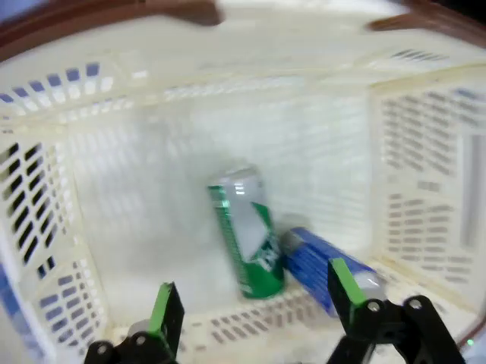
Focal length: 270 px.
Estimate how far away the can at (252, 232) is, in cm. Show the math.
Real size: about 4.9 cm
Endpoints: (224, 240), (273, 227)
Size in pixels = sqrt((273 - 224)^2 + (240 - 227)^2) = 51 px
Depth = focal length * real size / size in pixels = 270 * 4.9 / 51 = 25.9 cm
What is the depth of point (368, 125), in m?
0.310
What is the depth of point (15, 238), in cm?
13.5
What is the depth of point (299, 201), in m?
0.309
